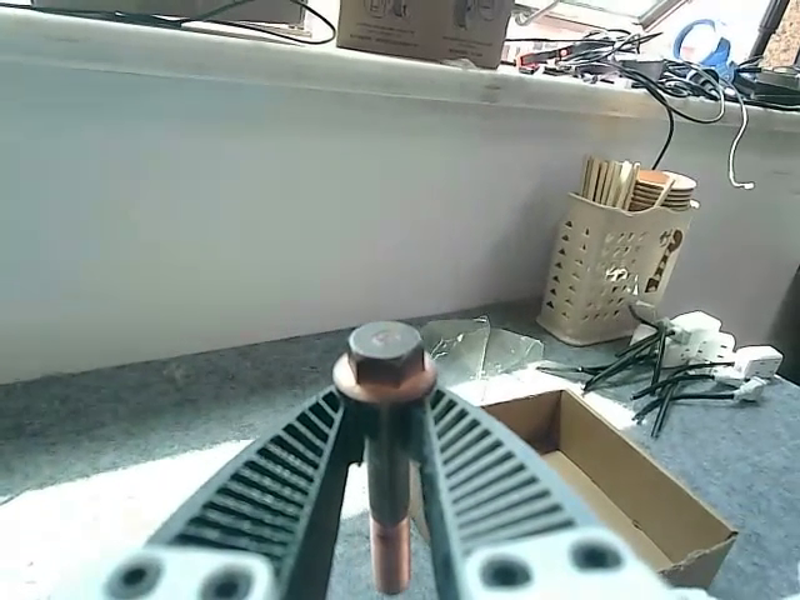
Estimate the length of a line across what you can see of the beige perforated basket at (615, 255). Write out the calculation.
Real size ≈ 15.4 cm
Opposite edges: (588, 344), (630, 213)
Size in the image = √((630 - 588)² + (344 - 213)²) = 138 px
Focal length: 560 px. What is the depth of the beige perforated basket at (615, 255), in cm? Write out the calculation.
Depth = focal length × real size / size in the image = 560 × 15.4 / 138 = 62.5 cm
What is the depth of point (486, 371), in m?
0.57
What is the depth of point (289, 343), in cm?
57.4
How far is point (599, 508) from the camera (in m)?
0.40
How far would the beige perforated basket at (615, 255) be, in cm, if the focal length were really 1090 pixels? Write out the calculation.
Depth = focal length × real size / size in the image = 1090 × 15.4 / 138 = 121.6 cm
